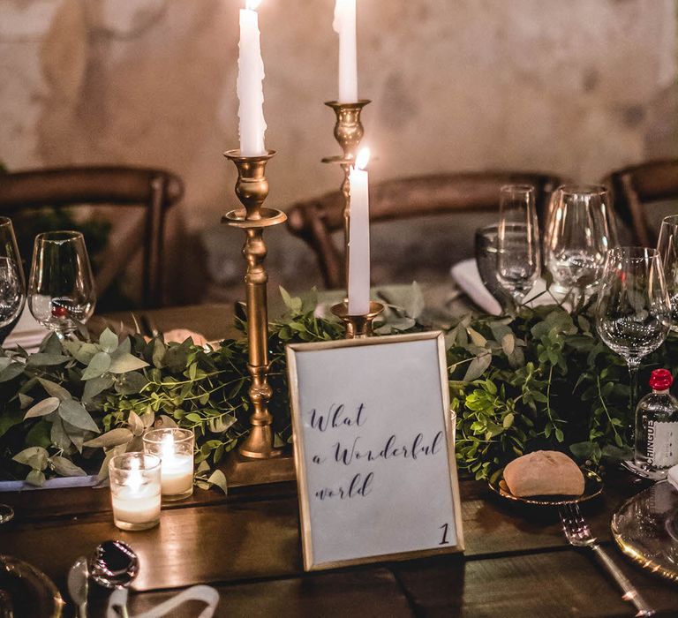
The estimated depth of the tall brass candlestick @ (257, 293) from the camera is 1.6 metres.
The estimated depth of the white sign card from the camera is 1.5 metres.
The gold rimmed plate @ (553, 500) is at a depth of 1.5 metres.
Looking through the camera, the stemmed wine glass @ (633, 307) is about 1.6 metres away.
Looking through the camera, the spot at pixel (552, 389) is about 1.7 metres away.
